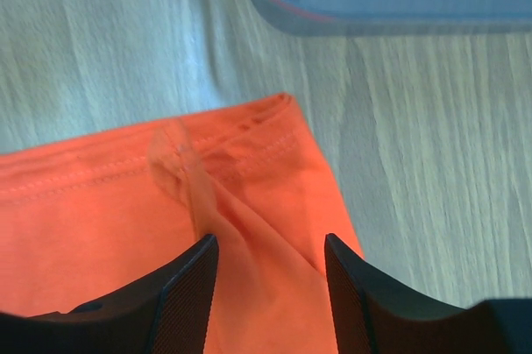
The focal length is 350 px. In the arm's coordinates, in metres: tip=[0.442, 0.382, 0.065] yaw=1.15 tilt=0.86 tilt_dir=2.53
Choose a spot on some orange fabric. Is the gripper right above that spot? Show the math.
Orange fabric: pixel (100, 208)
Where the gripper would land: (259, 232)
Offset right in the picture: about -0.079 m
Offset up in the picture: about 0.014 m
Picture right, in the arm's axes = (cos(yaw), sin(yaw)) = (cos(1.15), sin(1.15)) = (0.408, 0.913)
Picture up, in the arm's axes = (-sin(yaw), cos(yaw)) = (-0.913, 0.408)
Move = offset right * picture right + offset up * picture up = -0.079 * (0.408, 0.913) + 0.014 * (-0.913, 0.408) = (-0.045, -0.066) m
Goal = tip + move = (0.442, 0.382) + (-0.045, -0.066) = (0.397, 0.316) m
Length of the move = sqrt((-0.045)^2 + (-0.066)^2) = 0.080 m
Lined up (within 0.02 m)? 0.080 >= 0.02, so no
